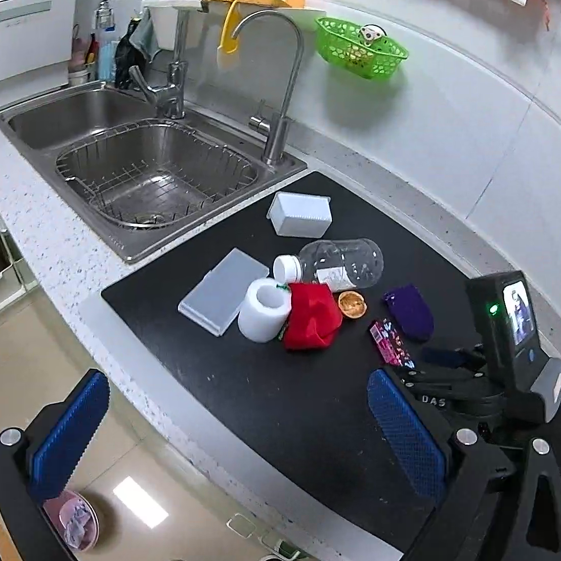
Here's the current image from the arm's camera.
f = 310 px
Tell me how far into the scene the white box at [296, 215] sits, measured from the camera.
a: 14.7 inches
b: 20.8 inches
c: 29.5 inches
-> a
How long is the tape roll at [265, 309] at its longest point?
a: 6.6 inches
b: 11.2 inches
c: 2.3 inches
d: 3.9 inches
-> c
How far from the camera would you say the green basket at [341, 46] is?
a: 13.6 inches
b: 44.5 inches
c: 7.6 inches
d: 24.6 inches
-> a
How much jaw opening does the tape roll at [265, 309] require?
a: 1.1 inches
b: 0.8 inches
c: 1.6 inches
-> c
